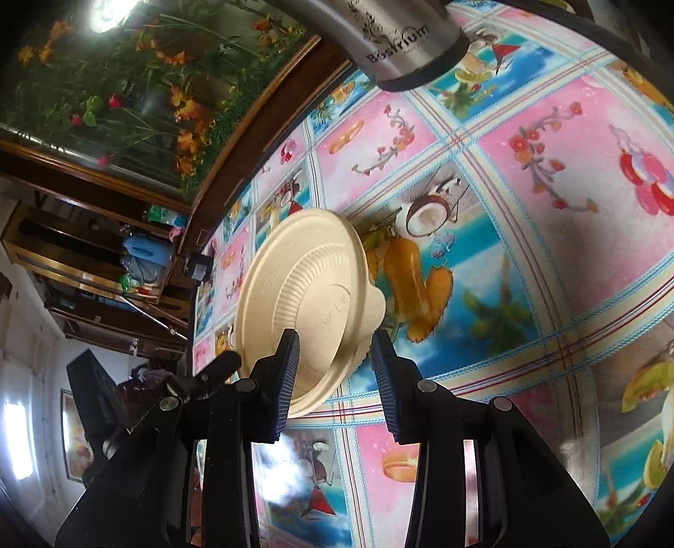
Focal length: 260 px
From the camera's viewpoint, is the spot at 365,294 closer in than the spot at 137,232?
yes
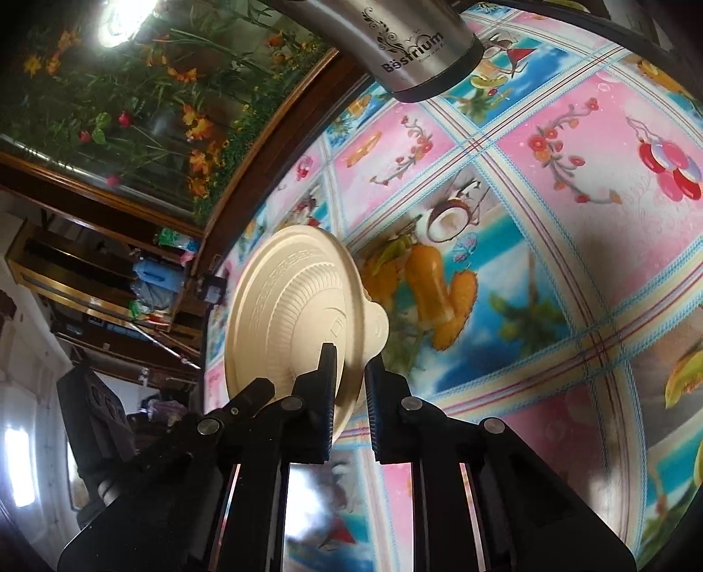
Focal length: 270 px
From the camera's viewpoint, is the spot at 208,356 closer in than the spot at 400,389?
no
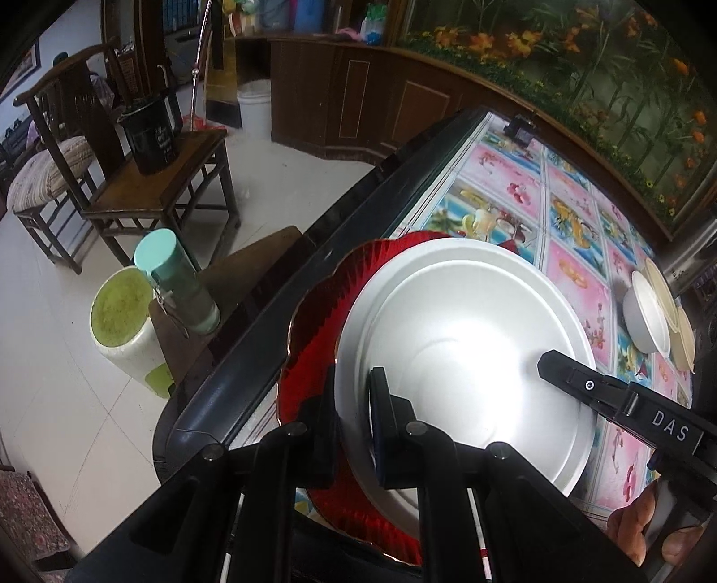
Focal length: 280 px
From the camera's viewpoint, is the spot at 552,118 closer in than the spot at 261,190?
yes
